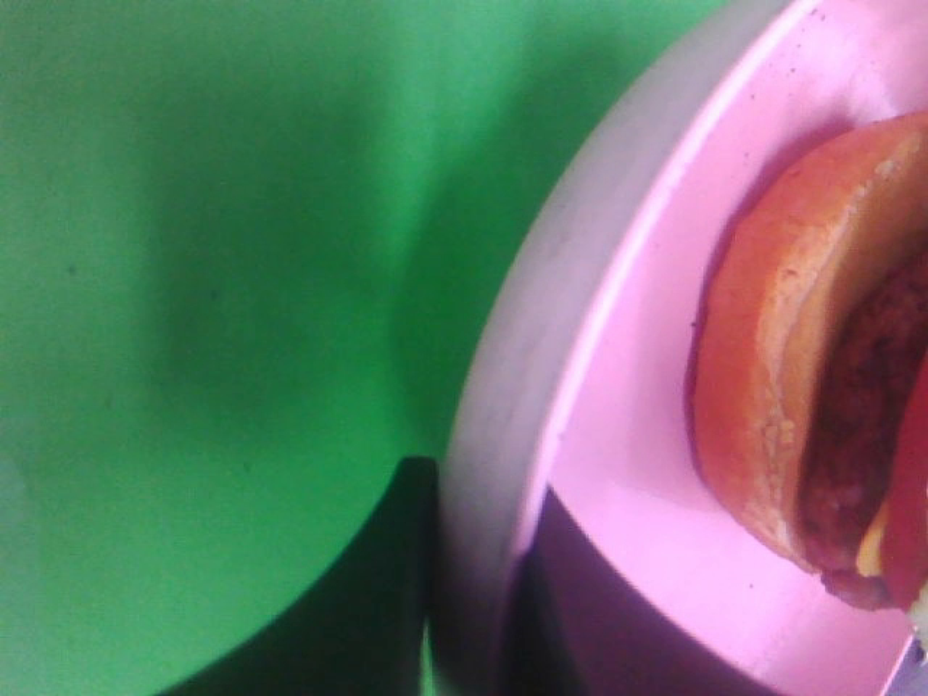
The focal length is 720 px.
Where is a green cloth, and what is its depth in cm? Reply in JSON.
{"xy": [268, 202], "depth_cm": 14.6}
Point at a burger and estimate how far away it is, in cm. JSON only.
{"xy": [809, 387], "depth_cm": 13.3}
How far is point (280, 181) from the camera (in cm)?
14.7
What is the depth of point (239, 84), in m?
0.14
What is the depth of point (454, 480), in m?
0.09
